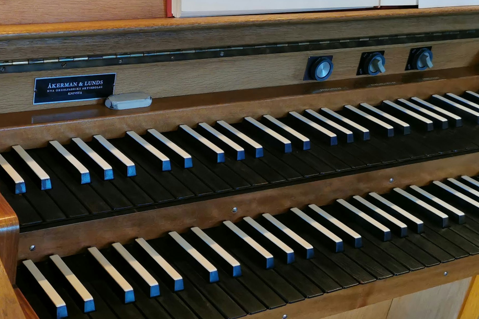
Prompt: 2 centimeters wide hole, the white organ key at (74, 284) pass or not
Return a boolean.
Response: true

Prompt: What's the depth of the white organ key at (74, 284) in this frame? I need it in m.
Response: 1.000

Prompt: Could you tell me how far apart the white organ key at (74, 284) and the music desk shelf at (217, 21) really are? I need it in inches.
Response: 13.2

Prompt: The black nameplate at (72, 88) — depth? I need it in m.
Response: 1.128

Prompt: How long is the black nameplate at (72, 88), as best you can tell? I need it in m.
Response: 0.089

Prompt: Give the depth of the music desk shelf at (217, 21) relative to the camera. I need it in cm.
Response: 111.6

